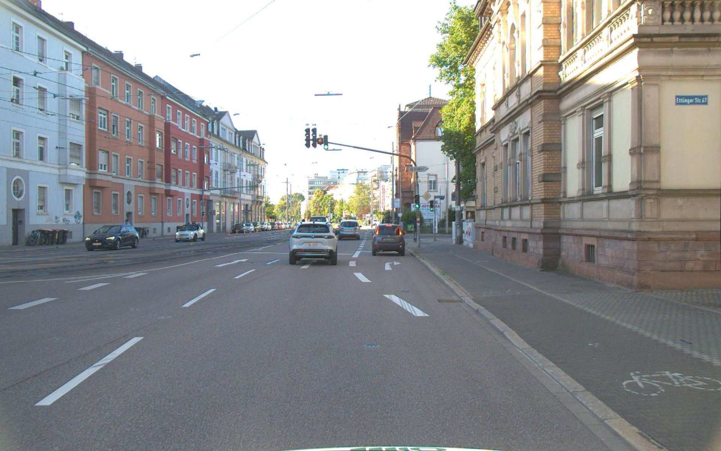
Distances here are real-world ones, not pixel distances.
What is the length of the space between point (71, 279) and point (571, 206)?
1356 centimetres

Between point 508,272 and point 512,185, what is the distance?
627 centimetres

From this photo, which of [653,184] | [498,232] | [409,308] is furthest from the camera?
[498,232]

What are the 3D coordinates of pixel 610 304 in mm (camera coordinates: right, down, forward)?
(4163, 1341, 10352)

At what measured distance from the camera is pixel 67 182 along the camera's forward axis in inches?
1802

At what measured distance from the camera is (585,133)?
16.1m

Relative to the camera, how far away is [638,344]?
282 inches

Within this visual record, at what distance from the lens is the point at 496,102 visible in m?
24.8

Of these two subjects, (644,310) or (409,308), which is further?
(409,308)

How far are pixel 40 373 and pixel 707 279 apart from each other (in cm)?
1228

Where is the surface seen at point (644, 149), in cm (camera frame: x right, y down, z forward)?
(586, -144, 1277)

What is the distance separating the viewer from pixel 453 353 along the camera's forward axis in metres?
7.07

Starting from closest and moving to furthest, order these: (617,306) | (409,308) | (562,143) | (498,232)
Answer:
(617,306)
(409,308)
(562,143)
(498,232)

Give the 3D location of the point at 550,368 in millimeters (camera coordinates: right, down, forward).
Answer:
(1939, 1473, 6395)

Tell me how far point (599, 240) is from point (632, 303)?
189 inches

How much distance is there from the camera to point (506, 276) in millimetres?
16056

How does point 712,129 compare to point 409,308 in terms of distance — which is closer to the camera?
point 409,308

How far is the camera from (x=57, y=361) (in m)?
6.39

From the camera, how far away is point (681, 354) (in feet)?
21.7

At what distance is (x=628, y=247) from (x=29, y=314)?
1170cm

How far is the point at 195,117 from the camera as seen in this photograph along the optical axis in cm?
7986

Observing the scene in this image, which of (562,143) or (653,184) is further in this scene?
(562,143)

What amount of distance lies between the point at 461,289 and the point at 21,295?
29.0 feet
